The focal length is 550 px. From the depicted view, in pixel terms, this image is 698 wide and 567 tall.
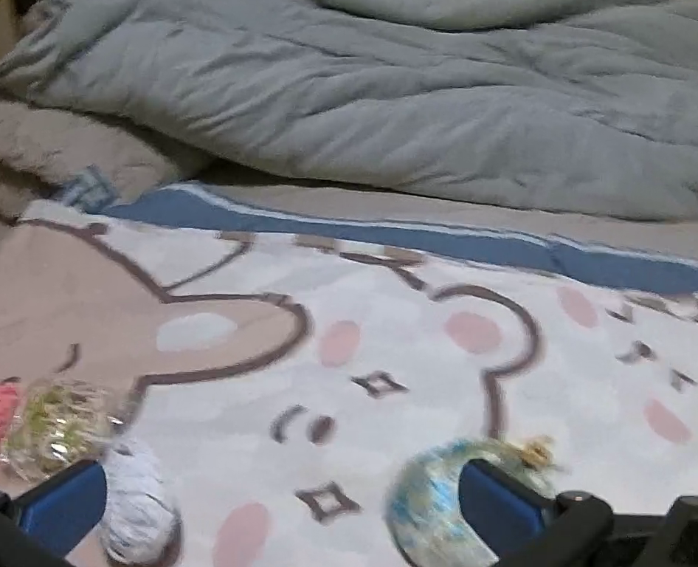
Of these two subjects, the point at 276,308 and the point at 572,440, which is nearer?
the point at 572,440

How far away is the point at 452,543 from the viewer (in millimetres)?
261

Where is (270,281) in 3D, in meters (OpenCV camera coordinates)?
(-0.068, -0.002, 0.476)

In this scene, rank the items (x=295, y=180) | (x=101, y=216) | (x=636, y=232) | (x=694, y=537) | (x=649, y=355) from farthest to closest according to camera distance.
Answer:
1. (x=295, y=180)
2. (x=636, y=232)
3. (x=101, y=216)
4. (x=649, y=355)
5. (x=694, y=537)

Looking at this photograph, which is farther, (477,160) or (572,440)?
(477,160)

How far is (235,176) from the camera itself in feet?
2.392

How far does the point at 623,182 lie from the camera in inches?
24.27

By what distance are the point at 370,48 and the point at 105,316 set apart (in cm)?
53.0

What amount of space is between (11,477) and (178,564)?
0.145 metres

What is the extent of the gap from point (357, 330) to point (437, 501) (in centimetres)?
17.7

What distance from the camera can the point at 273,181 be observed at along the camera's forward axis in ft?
2.327

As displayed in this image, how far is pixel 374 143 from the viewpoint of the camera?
0.644 metres

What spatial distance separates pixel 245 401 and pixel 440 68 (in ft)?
1.817

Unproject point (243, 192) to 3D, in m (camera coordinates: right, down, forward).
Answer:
(-0.135, -0.119, 0.693)

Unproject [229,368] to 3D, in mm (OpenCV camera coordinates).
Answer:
(-88, 63, 395)

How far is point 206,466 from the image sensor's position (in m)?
0.324

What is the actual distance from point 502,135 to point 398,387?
388mm

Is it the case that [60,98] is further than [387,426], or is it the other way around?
[60,98]

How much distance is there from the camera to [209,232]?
0.528 metres

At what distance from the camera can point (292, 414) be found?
35.9cm

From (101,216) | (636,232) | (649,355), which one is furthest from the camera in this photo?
(636,232)

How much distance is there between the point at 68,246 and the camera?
49.8 cm

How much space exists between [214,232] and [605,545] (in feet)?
1.616
